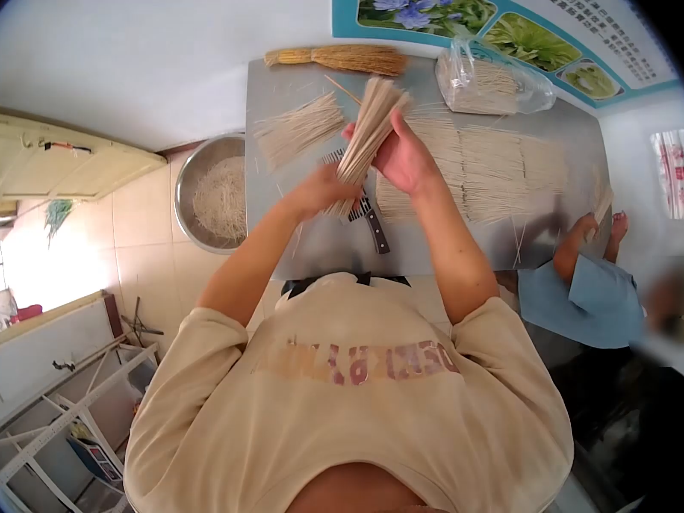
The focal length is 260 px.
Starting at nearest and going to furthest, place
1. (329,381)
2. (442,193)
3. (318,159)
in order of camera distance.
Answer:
(329,381) → (442,193) → (318,159)

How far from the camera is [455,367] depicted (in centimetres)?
27.0

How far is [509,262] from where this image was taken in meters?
0.99

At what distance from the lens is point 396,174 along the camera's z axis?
1.338 feet

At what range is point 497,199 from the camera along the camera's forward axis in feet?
2.28

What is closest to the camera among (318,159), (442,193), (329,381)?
(329,381)

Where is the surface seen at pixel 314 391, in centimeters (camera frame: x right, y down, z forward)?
(-2.6, 13.7, 24.1)

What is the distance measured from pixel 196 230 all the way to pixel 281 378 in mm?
1390

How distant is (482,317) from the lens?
34.0cm

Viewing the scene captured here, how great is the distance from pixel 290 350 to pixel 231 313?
0.12 m

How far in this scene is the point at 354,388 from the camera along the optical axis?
9.66 inches

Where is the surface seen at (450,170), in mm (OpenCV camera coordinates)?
(310, -241, 671)

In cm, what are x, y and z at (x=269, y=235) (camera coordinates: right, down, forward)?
(-10.9, -3.2, 38.6)

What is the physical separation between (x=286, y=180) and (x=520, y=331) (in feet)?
2.06

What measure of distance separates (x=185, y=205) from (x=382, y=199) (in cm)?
122.8

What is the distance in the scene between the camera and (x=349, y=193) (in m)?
0.43

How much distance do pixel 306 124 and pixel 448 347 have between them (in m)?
0.62

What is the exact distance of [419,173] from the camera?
37.9 cm

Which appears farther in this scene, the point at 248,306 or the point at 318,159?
the point at 318,159

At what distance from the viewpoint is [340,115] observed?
0.65 meters

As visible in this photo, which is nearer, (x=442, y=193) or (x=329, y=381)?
(x=329, y=381)

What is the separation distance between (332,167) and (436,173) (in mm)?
169
